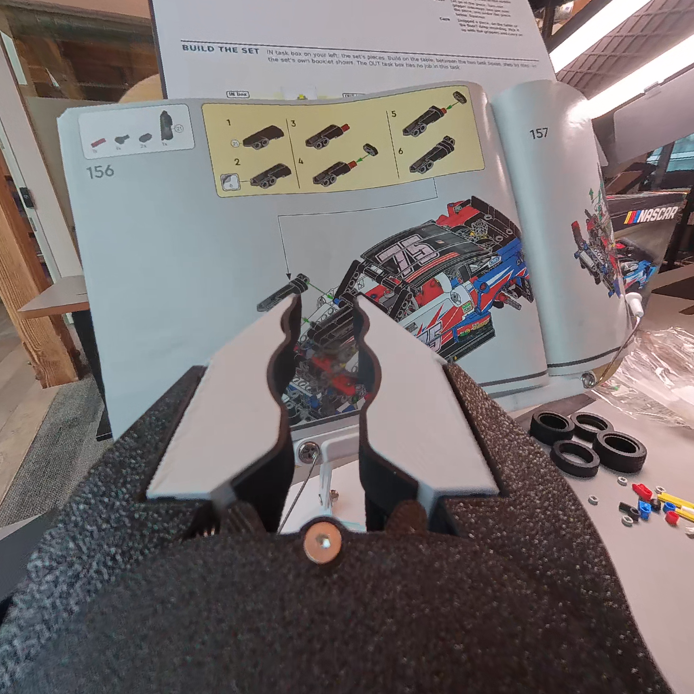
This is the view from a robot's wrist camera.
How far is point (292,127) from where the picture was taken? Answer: Somewhere near 18.2 cm.
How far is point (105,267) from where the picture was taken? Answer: Somewhere near 16.0 cm.
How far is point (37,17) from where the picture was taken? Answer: Somewhere near 227.4 cm.
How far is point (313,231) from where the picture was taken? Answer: Somewhere near 18.1 cm.
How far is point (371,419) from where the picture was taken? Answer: Somewhere near 7.9 cm.
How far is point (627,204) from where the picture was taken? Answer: Somewhere near 46.0 cm.
